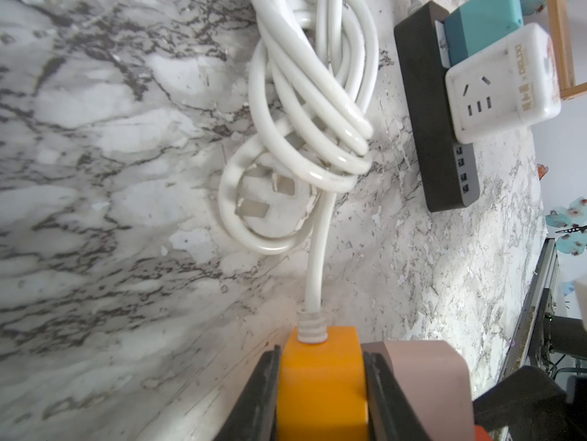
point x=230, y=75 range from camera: 121 mm
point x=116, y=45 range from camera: 98 mm
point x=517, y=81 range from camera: 157 mm
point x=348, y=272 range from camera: 156 mm
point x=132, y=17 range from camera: 101 mm
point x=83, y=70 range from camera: 92 mm
